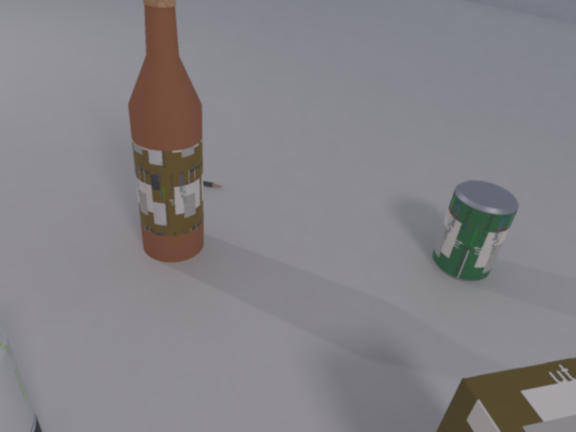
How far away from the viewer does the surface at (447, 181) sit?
Around 79.8 centimetres.
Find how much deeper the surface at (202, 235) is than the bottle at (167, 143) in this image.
10.6 centimetres.
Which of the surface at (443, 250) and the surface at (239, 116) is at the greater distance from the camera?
Looks like the surface at (239, 116).
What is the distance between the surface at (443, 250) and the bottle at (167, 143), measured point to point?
About 35.9 centimetres.
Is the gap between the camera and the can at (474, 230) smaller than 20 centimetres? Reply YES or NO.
NO
